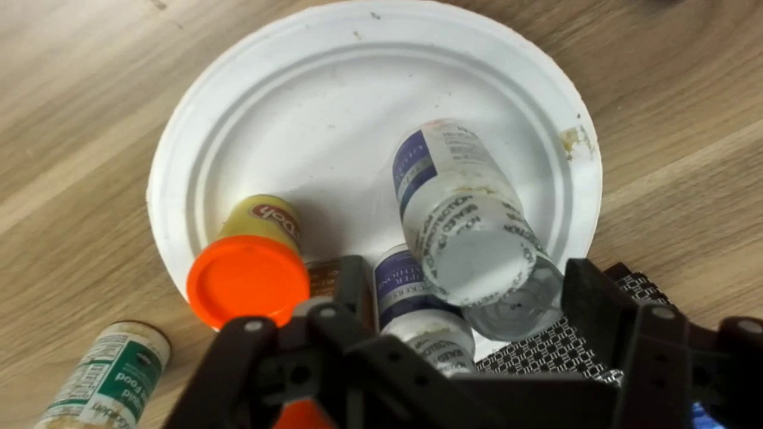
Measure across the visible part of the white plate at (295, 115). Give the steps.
Physical size ≈ 19.1 cm
Edge pixels: (153, 160), (591, 121)
Size in the image = √((591 − 153)² + (160 − 121)²) = 440 px
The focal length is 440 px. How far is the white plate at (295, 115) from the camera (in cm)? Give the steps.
Distance from the camera = focal length × physical size ÷ size in the image = 440 × 19.1 ÷ 440 = 19.1 cm
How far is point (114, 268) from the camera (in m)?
0.240
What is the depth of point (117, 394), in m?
0.221
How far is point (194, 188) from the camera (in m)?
0.203
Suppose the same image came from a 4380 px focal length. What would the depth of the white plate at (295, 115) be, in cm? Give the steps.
Distance from the camera = focal length × physical size ÷ size in the image = 4380 × 19.1 ÷ 440 = 190.1 cm
